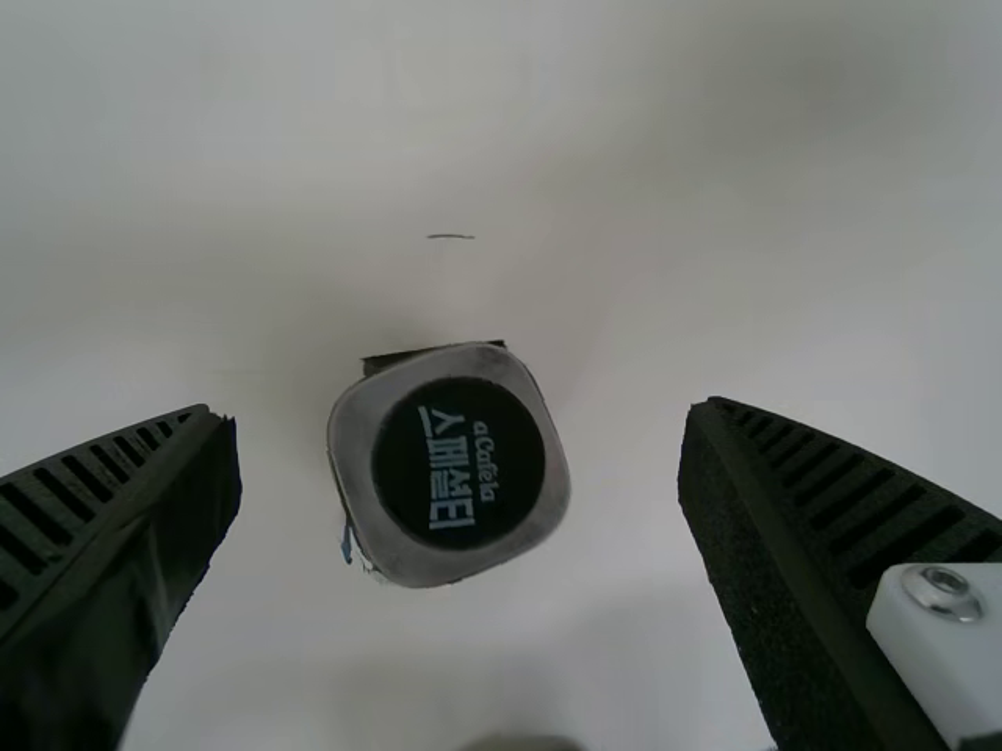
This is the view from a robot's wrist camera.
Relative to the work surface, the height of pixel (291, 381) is 0.000m.
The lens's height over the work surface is 0.302m.
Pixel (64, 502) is 0.208m above the work surface.
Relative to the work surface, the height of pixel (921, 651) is 0.246m.
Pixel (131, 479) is 0.203m above the work surface.
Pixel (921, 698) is 0.246m above the work surface.
